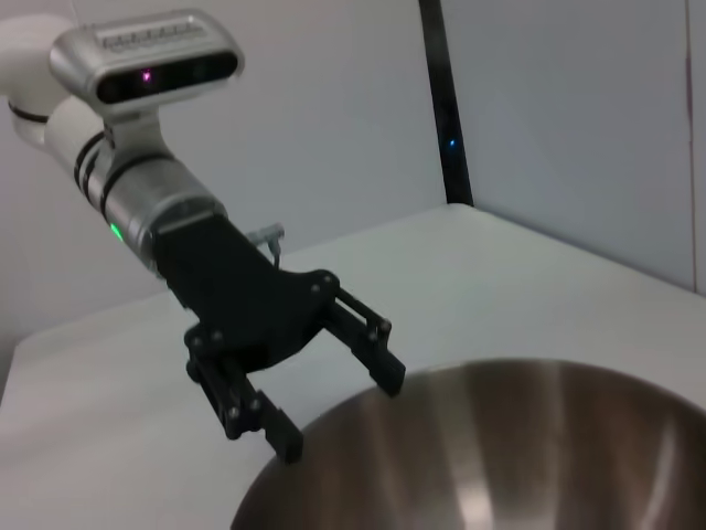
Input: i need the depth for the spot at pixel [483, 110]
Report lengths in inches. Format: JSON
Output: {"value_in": 31.8}
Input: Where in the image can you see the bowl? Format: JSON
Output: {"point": [496, 453]}
